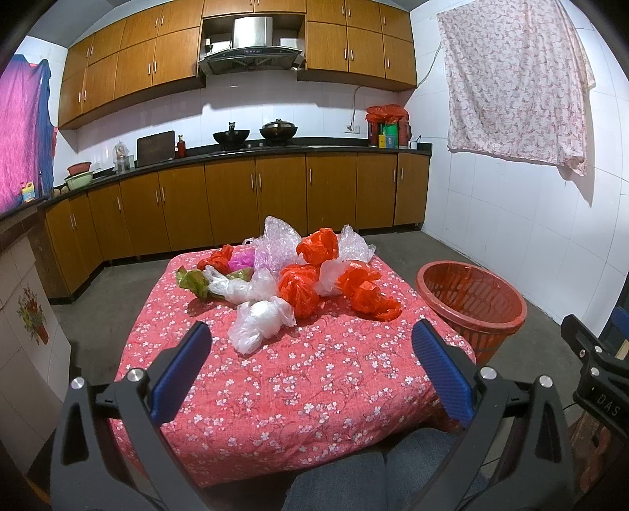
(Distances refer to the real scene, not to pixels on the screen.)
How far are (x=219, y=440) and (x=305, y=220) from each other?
1774 mm

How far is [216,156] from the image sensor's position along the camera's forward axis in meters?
1.517

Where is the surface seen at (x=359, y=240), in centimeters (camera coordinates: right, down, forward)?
(10.2, -3.7, 53.4)

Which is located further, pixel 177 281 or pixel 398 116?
pixel 398 116

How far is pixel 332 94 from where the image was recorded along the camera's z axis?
199.9 cm

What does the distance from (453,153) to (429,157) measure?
1.011 ft

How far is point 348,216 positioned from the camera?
77.91 inches

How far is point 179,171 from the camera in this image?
1.483 meters

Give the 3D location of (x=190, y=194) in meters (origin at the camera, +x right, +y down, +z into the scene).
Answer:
(-0.913, -0.462, 1.577)

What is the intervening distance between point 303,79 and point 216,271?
2229mm

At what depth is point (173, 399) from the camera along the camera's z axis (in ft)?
0.221

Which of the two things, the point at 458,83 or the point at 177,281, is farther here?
the point at 458,83

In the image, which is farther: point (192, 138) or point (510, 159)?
point (192, 138)

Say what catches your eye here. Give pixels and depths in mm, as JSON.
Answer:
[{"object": "red flowered cloth", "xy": [307, 377], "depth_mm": 277}, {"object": "red slotted basket", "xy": [472, 301], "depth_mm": 549}]

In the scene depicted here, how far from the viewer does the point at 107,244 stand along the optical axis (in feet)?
4.894

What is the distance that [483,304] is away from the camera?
0.521 m

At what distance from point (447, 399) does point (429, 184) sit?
7.587ft

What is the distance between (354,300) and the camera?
14.86 inches
